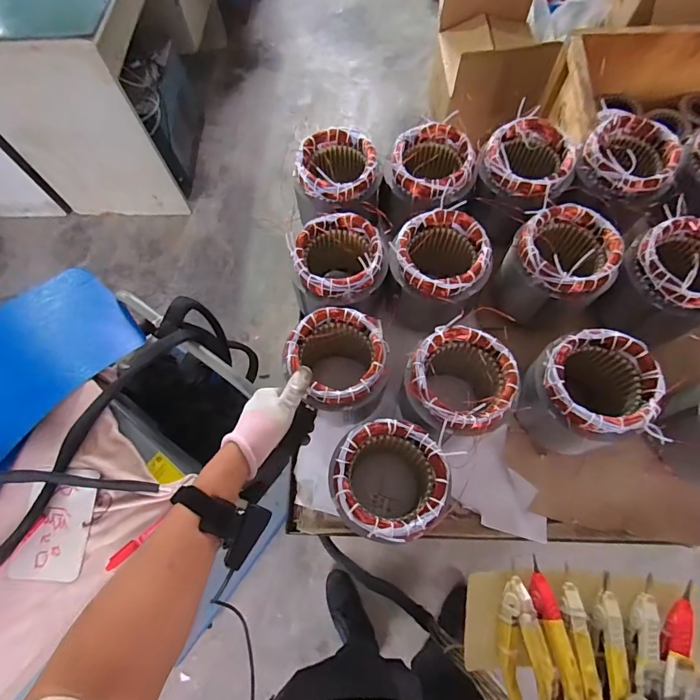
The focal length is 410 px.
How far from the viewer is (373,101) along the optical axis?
239.2 cm

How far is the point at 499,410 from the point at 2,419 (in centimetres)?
83.5

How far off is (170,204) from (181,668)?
6.153 ft

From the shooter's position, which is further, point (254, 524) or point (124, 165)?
point (124, 165)

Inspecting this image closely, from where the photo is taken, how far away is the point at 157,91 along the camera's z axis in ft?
5.671

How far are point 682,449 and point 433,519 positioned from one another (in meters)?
0.400

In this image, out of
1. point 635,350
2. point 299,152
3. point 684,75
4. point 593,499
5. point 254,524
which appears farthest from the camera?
point 684,75

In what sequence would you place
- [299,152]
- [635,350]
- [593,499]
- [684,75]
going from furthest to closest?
[684,75] → [299,152] → [593,499] → [635,350]

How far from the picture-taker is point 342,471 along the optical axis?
1.693 feet

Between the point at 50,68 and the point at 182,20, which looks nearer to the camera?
the point at 50,68

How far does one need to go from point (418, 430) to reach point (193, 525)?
287 mm

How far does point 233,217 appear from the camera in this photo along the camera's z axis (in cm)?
199.9

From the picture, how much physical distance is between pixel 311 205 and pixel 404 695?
2.336 ft

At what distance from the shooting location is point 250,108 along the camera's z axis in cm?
218.8

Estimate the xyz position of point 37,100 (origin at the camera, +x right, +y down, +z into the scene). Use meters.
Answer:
(-1.158, -0.921, 1.520)

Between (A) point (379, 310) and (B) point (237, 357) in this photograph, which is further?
(B) point (237, 357)

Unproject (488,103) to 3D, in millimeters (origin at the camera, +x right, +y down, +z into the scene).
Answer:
(520, -930, 1622)

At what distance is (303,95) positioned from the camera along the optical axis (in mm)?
2248

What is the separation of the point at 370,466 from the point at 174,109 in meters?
1.862

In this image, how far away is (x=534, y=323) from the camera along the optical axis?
699 mm

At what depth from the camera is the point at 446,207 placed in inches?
26.35

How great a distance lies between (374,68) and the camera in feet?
7.690

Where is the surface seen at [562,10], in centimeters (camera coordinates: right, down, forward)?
(99.1, -159.1, 204.1)
